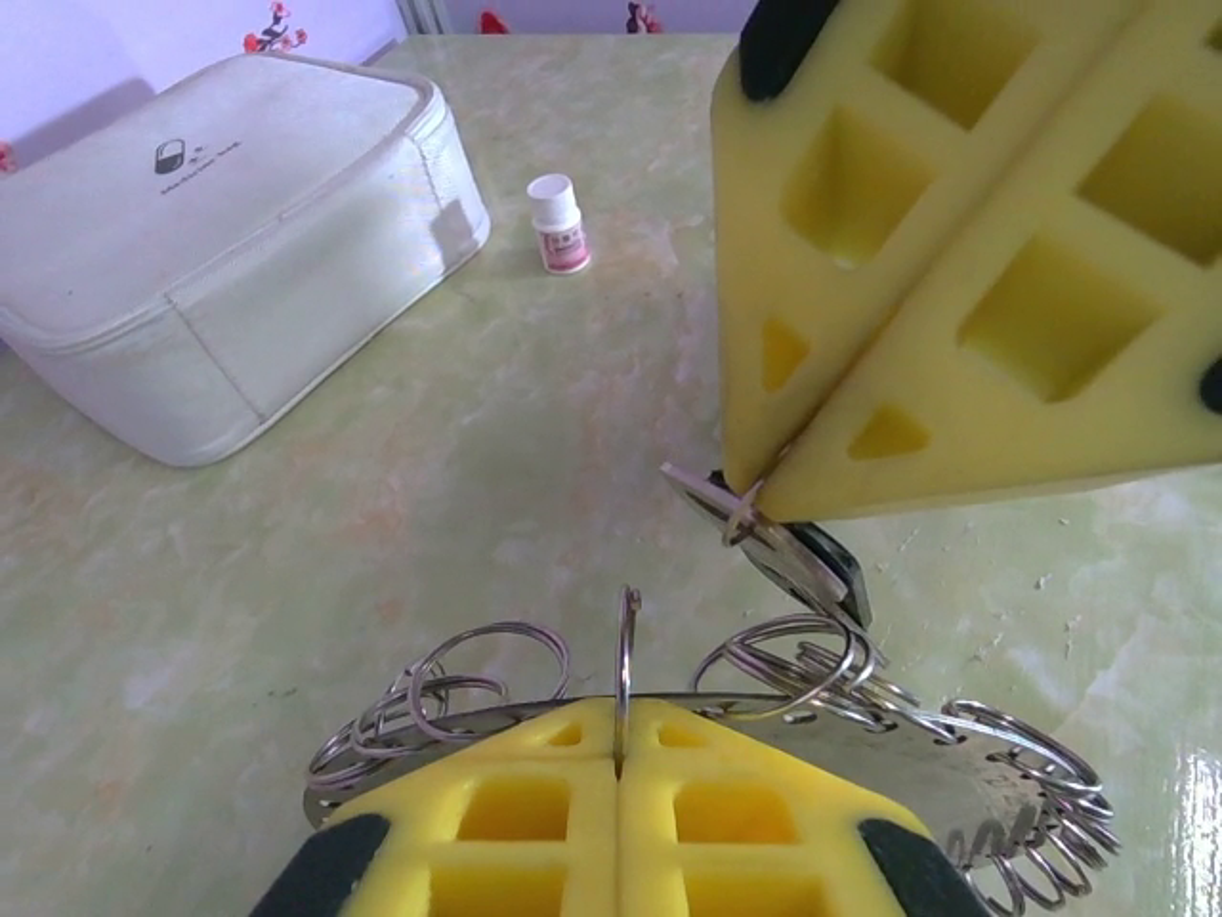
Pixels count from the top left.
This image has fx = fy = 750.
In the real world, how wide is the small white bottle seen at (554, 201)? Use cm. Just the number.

2.6

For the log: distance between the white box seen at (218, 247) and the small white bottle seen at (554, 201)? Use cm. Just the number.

17.1

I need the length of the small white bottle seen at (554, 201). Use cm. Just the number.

5.5

